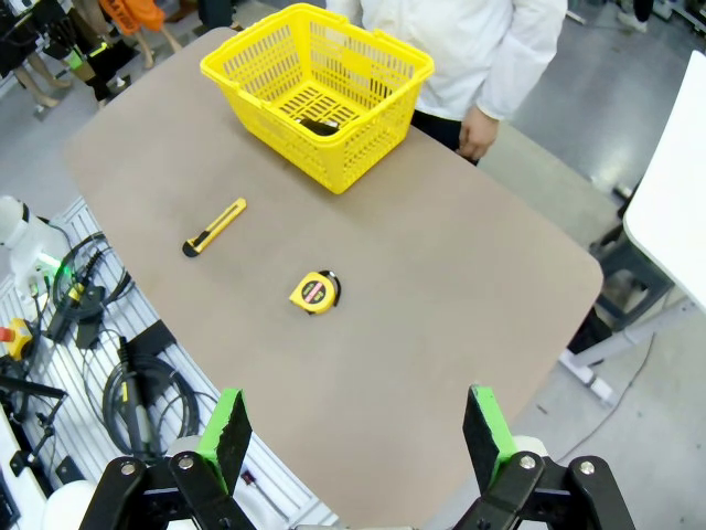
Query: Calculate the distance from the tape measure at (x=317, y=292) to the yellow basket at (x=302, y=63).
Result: Estimated: 51 centimetres.
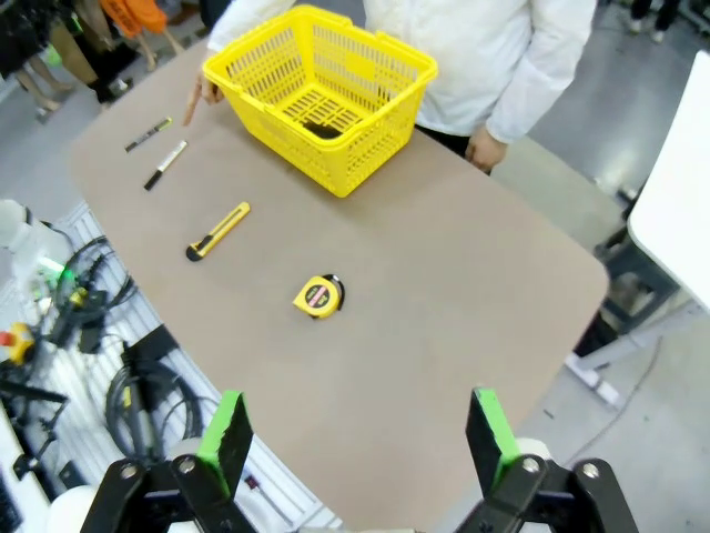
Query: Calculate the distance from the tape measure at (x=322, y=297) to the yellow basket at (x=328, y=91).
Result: Estimated: 47 centimetres.
